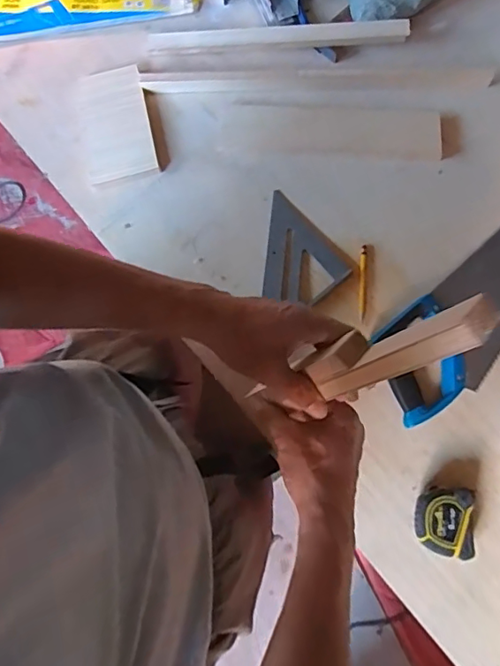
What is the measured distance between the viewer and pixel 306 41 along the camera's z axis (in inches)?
30.14

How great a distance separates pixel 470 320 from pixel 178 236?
55.8 centimetres

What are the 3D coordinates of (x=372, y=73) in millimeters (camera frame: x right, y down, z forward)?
(205, -437, 762)

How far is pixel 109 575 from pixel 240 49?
75.1 cm

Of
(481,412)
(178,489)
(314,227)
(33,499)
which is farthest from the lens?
(314,227)

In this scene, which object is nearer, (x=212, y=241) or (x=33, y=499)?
(x=33, y=499)

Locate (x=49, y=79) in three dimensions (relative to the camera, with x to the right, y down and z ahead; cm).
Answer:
(-34.4, -43.9, 83.2)

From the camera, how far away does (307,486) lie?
0.51 metres

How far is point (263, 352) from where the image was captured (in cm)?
47.0

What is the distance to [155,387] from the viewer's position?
69.9 centimetres

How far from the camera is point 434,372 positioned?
2.275ft

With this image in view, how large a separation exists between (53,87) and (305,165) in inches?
17.86

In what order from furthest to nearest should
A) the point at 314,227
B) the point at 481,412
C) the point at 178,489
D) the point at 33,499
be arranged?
1. the point at 314,227
2. the point at 481,412
3. the point at 178,489
4. the point at 33,499

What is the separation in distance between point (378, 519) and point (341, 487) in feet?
0.80

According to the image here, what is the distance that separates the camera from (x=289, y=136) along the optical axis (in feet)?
2.51

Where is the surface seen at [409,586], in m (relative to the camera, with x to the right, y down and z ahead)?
(0.199, 0.290, 0.697)

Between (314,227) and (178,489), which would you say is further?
(314,227)

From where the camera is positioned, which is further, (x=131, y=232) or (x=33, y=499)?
(x=131, y=232)

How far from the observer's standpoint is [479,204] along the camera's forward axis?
728 mm

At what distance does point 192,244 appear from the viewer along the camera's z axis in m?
0.78

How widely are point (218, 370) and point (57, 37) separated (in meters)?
0.66

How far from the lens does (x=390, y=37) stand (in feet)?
2.44

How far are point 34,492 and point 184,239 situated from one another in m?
0.50
